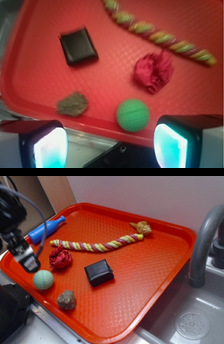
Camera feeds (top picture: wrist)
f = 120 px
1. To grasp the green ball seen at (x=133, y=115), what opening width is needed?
~4.1 cm
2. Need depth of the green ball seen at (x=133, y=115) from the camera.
~14.0 cm
